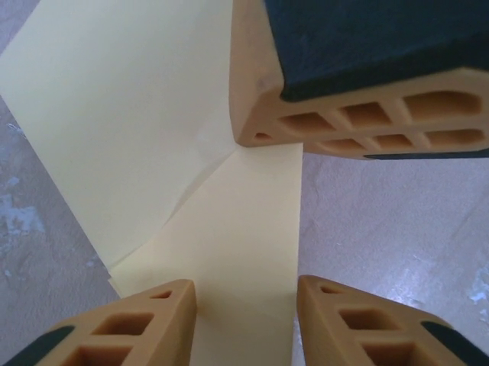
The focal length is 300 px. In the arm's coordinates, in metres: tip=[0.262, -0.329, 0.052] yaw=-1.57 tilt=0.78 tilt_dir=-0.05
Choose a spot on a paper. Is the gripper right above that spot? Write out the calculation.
Paper: pixel (138, 107)
Going straight down, the gripper lands at: (242, 288)
Error right in the image ≈ -0.050 m
Error up in the image ≈ 0.080 m
Image right, in the arm's axes = (cos(yaw), sin(yaw)) = (cos(-1.57), sin(-1.57)) = (0.001, -1.000)
Image up, in the arm's axes = (-sin(yaw), cos(yaw)) = (1.000, 0.001)
Move = error right * image right + error up * image up = -0.050 * (0.001, -1.000) + 0.080 * (1.000, 0.001) = (0.080, 0.050) m
Target = tip + move = (0.262, -0.329) + (0.080, 0.050) = (0.342, -0.279) m
Distance to move = sqrt(0.080^2 + 0.050^2) = 0.094 m
Lined up (within 0.02 m)? 0.094 >= 0.02, so no
